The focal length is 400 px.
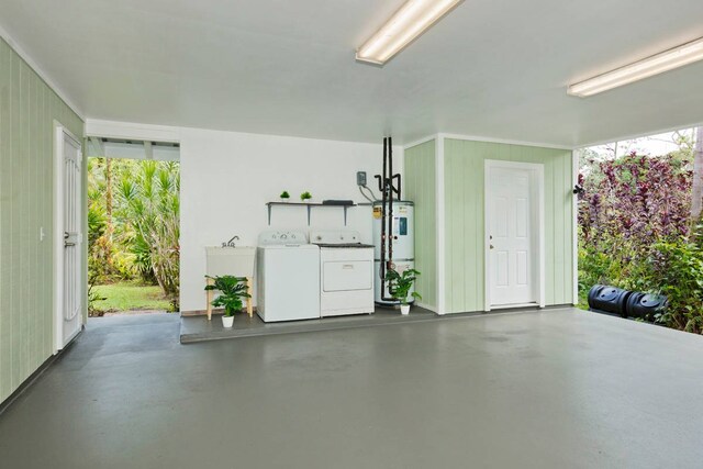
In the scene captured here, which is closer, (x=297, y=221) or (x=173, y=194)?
(x=297, y=221)

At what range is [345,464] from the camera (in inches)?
82.6

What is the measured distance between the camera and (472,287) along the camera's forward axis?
5.88 metres

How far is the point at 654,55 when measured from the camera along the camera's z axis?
3164mm

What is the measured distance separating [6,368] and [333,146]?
4.60m

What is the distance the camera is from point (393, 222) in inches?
237

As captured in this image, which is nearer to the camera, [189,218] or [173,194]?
[189,218]

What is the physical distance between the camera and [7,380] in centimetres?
276

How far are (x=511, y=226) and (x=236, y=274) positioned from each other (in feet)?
13.7

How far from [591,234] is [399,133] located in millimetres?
4836

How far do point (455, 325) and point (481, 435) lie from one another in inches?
114

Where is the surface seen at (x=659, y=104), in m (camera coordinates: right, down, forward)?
(3.35, -1.41, 4.38)

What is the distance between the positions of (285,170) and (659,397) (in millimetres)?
4864

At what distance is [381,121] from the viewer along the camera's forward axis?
16.5 feet

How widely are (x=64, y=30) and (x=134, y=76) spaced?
840 mm

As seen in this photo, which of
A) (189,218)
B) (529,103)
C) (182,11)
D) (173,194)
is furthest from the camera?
(173,194)

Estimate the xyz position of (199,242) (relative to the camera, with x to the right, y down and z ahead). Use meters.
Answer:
(-2.07, 0.10, 5.48)

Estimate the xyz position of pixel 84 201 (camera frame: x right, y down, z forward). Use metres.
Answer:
(-3.46, -0.43, 5.20)

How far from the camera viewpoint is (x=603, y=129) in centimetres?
538

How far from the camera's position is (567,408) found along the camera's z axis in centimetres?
275

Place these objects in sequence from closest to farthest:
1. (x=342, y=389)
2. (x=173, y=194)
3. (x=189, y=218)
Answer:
(x=342, y=389) < (x=189, y=218) < (x=173, y=194)

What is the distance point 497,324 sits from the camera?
530cm

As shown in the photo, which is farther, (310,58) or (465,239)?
(465,239)
